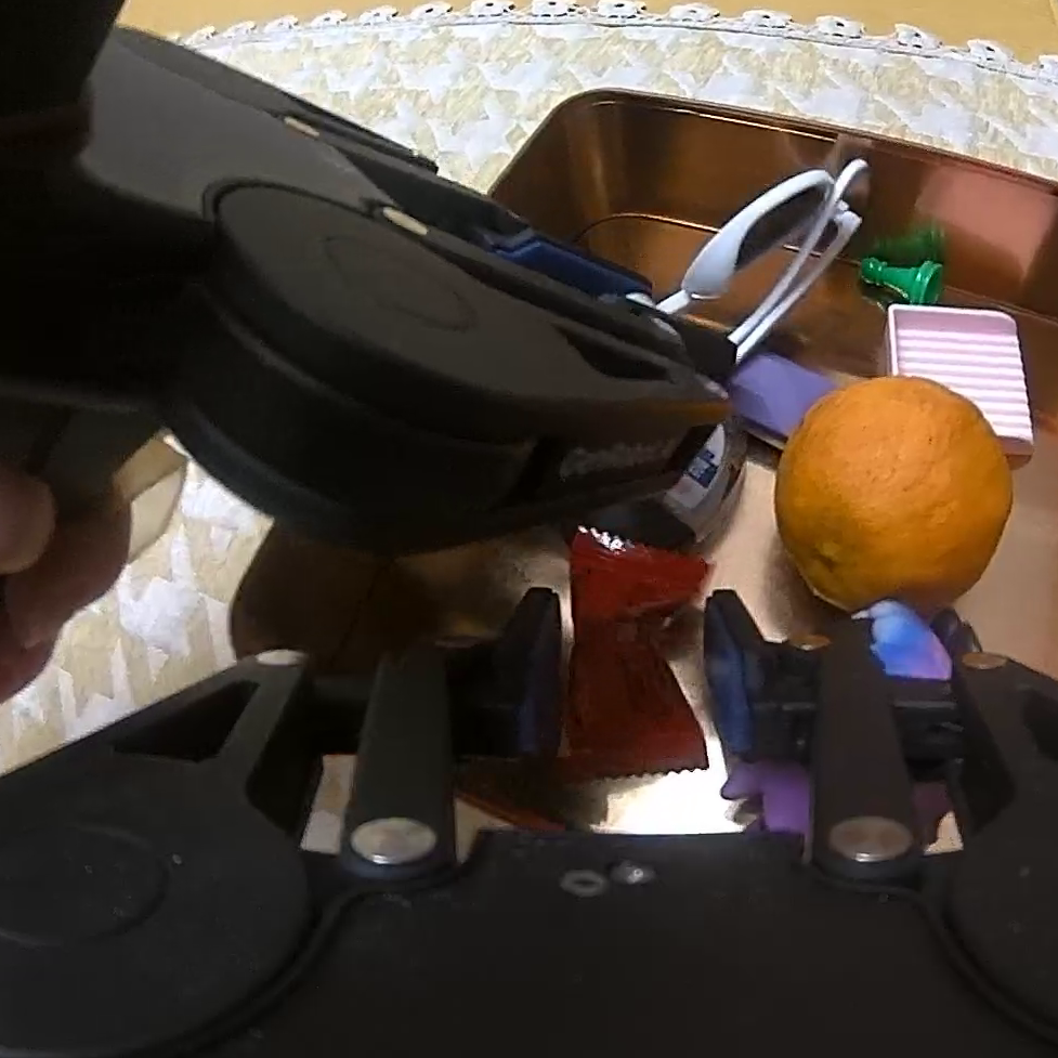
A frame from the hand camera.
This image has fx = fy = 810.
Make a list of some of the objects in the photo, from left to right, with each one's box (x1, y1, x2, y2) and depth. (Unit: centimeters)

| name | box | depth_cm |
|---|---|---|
| orange fruit | [774, 377, 1013, 612] | 15.1 |
| green plastic toy | [860, 257, 944, 305] | 22.1 |
| pink ridged box | [886, 304, 1034, 467] | 21.4 |

